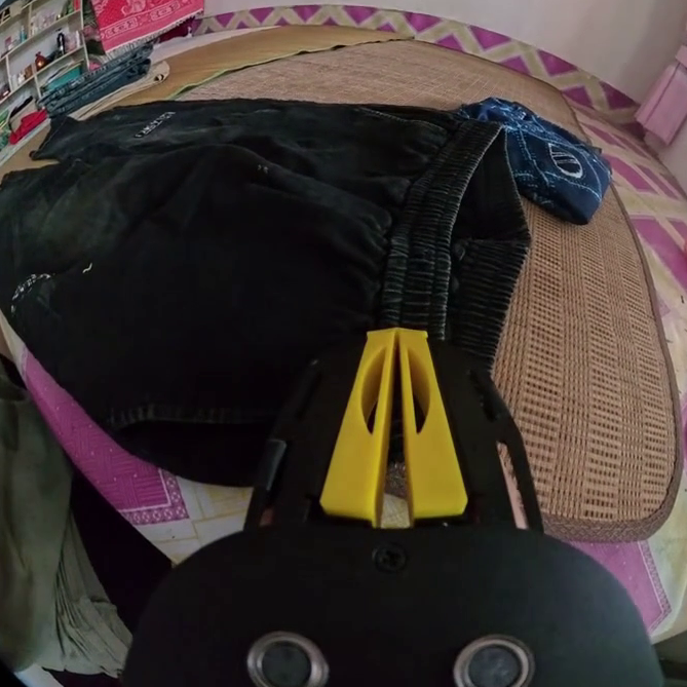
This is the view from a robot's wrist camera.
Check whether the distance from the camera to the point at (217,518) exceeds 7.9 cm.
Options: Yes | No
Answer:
Yes
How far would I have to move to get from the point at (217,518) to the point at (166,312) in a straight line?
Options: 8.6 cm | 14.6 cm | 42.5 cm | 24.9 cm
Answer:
14.6 cm
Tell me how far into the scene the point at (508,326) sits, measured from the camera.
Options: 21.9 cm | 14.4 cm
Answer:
21.9 cm
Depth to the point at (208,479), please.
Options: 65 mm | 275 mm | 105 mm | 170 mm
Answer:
170 mm
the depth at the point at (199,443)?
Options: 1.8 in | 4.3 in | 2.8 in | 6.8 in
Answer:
6.8 in
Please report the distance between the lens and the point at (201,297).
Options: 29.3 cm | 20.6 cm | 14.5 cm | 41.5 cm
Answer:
20.6 cm
